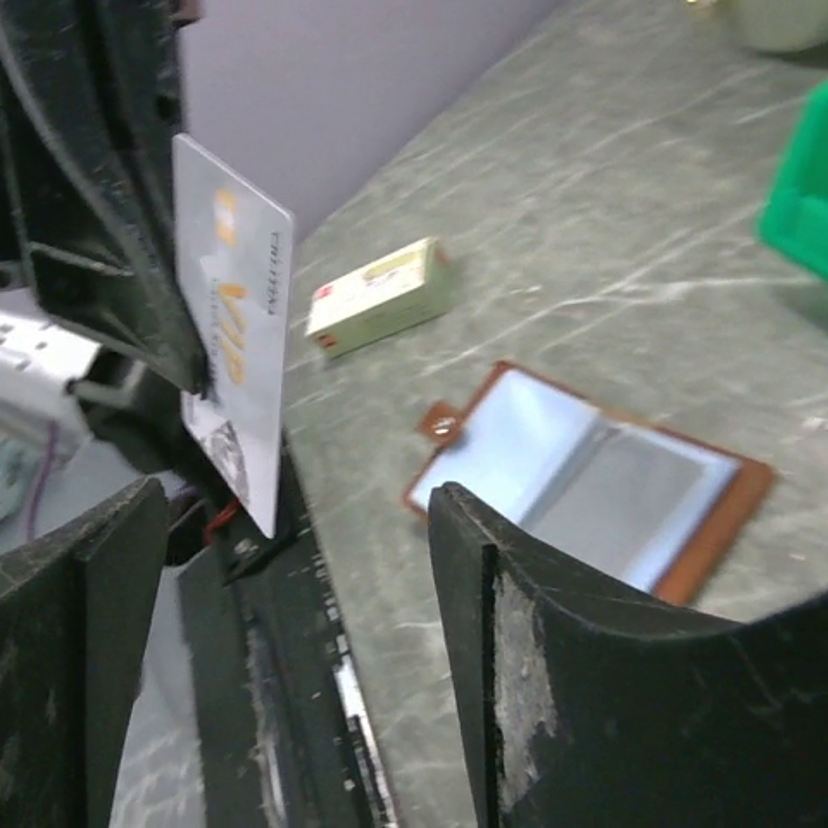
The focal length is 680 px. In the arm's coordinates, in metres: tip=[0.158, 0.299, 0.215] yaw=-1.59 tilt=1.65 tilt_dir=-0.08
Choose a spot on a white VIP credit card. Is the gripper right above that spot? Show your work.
White VIP credit card: at (235, 237)
Where the gripper would land: (651, 744)
Error right in the image ~ 0.015 m (measured in the arm's xy plane; from this camera angle, the point appears left of the landing spot)
Error up in the image ~ 0.030 m
Image right, in the arm's axes = (cos(yaw), sin(yaw)) = (cos(-1.59), sin(-1.59)) = (-0.019, -1.000)
Image up, in the arm's axes = (-sin(yaw), cos(yaw)) = (1.000, -0.019)
Move = error right * image right + error up * image up = 0.015 * (-0.019, -1.000) + 0.030 * (1.000, -0.019) = (0.030, -0.016) m
New position = tip + move = (0.158, 0.299) + (0.030, -0.016) = (0.188, 0.283) m
Length of the move = sqrt(0.030**2 + (-0.016)**2) = 0.034 m
Lined up (within 0.02 m)? 0.034 >= 0.02, so no
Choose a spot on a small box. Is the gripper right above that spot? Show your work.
Small box: at (397, 292)
Where the gripper would land: (651, 744)
Error right in the image ~ -0.065 m
Error up in the image ~ 0.316 m
Image right, in the arm's axes = (cos(yaw), sin(yaw)) = (cos(-1.59), sin(-1.59)) = (-0.019, -1.000)
Image up, in the arm's axes = (-sin(yaw), cos(yaw)) = (1.000, -0.019)
Move = error right * image right + error up * image up = -0.065 * (-0.019, -1.000) + 0.316 * (1.000, -0.019) = (0.317, 0.059) m
New position = tip + move = (0.158, 0.299) + (0.317, 0.059) = (0.475, 0.358) m
Length of the move = sqrt(0.317**2 + 0.059**2) = 0.322 m
Lined up (within 0.02 m)? 0.322 >= 0.02, so no
